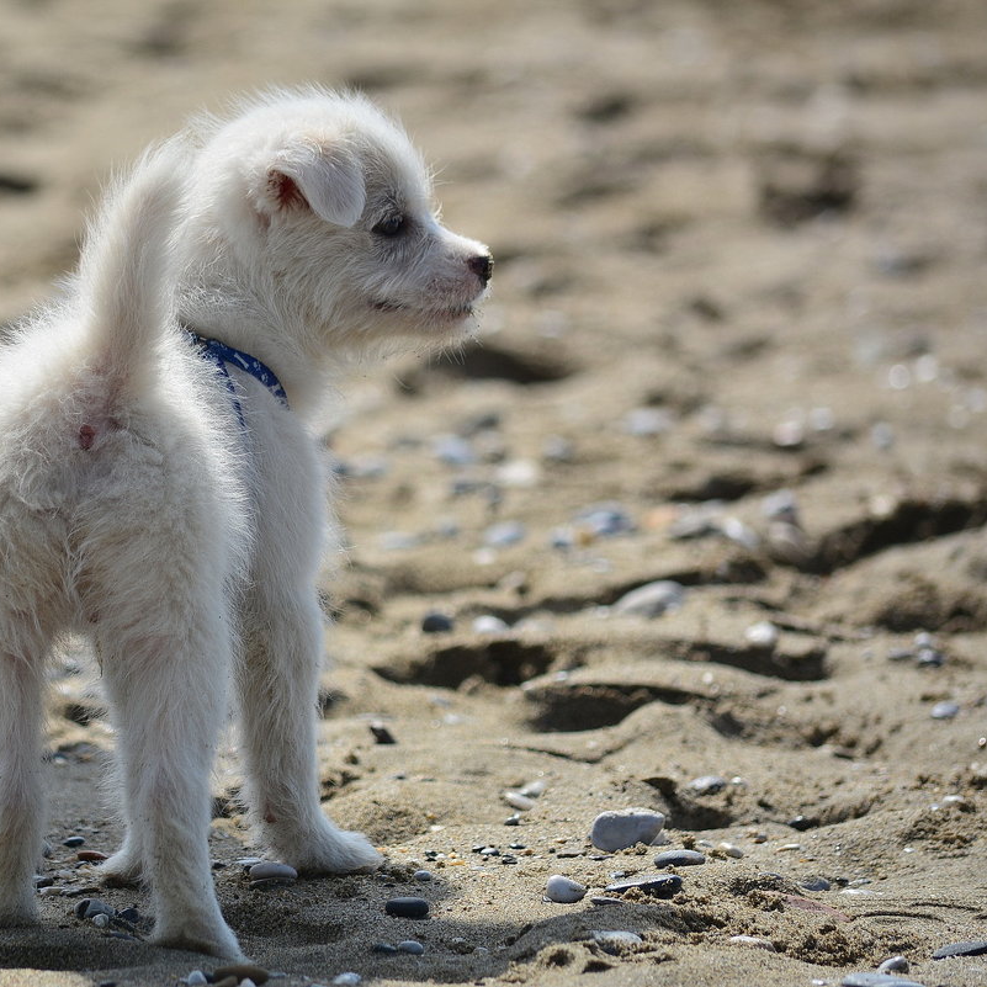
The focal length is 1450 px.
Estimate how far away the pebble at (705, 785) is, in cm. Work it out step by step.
Edge pixels: (688, 787), (727, 783)
Real size ≈ 12.7 cm
Apparent size = sqrt((727 - 688)^2 + (787 - 783)^2) = 39 px
Distance = focal length * real size / apparent size = 1450 * 12.7 / 39 = 472.2 cm
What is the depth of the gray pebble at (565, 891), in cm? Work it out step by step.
Edge pixels: (545, 889), (587, 889)
Real size ≈ 11.1 cm
Apparent size = 587 - 545 = 42 px
Distance = focal length * real size / apparent size = 1450 * 11.1 / 42 = 383.2 cm
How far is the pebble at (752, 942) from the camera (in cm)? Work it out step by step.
Edge pixels: (728, 938), (774, 946)
Real size ≈ 11.4 cm
Apparent size = sqrt((774 - 728)^2 + (946 - 938)^2) = 47 px
Distance = focal length * real size / apparent size = 1450 * 11.4 / 47 = 351.7 cm
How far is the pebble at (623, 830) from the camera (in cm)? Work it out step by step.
Edge pixels: (590, 833), (665, 823)
Real size ≈ 22.4 cm
Apparent size = sqrt((665 - 590)^2 + (833 - 823)^2) = 76 px
Distance = focal length * real size / apparent size = 1450 * 22.4 / 76 = 427.4 cm
